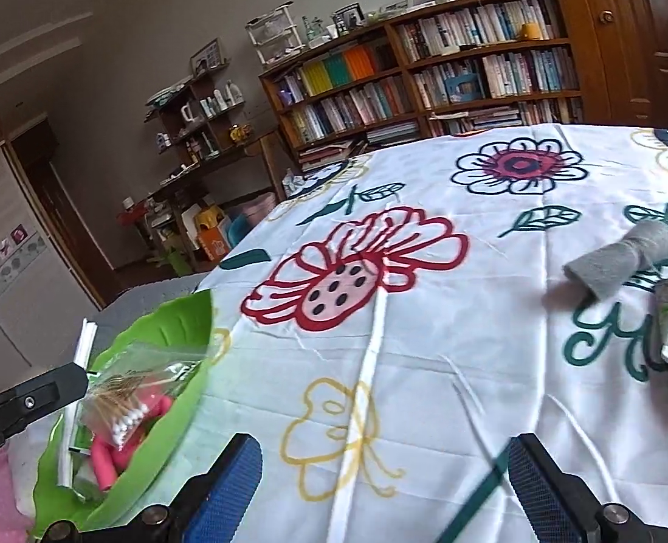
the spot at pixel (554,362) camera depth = 16.0 centimeters
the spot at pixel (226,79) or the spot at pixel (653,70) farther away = the spot at pixel (226,79)
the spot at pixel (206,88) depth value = 229.2 centimeters
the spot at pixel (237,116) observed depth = 242.1 centimeters
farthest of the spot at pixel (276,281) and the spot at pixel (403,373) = the spot at pixel (276,281)
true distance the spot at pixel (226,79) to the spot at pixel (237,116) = 28.8 centimeters
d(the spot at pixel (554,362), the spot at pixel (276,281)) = 25.5 centimeters
